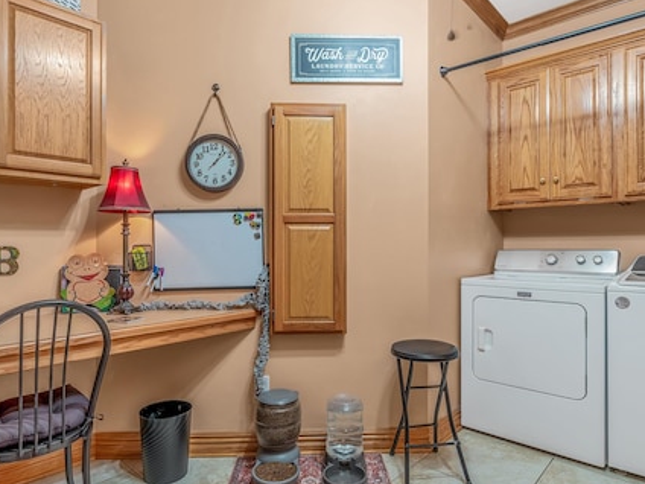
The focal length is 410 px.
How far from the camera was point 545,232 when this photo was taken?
285 cm

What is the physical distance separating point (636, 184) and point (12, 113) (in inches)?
121

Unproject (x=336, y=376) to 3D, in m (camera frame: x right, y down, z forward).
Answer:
(0.08, 0.74, 2.22)

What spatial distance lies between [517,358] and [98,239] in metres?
2.41

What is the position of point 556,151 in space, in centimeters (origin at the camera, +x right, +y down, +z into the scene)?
(144, -55, 252)

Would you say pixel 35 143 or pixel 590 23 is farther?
pixel 590 23

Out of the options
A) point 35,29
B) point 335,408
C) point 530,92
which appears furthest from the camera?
point 530,92

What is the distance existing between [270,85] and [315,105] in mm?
302

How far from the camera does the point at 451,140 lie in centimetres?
248

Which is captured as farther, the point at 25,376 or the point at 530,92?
the point at 530,92

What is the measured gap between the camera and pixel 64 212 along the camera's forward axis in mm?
2085

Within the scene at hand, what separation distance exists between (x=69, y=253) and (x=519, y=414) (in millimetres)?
2595

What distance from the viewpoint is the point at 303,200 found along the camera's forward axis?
2.15 meters

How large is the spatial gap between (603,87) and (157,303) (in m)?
2.76

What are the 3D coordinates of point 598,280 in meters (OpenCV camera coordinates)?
(1.52, 0.22, 2.24)

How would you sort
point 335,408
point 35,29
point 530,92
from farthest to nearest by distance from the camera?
point 530,92, point 335,408, point 35,29

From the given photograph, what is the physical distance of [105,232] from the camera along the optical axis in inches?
86.0

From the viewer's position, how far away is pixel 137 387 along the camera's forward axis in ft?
7.21

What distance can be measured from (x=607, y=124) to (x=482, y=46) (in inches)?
38.7

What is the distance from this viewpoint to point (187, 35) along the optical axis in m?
2.21

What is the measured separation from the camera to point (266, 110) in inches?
87.4

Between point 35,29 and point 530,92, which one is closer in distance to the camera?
point 35,29

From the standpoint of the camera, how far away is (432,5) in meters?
2.34
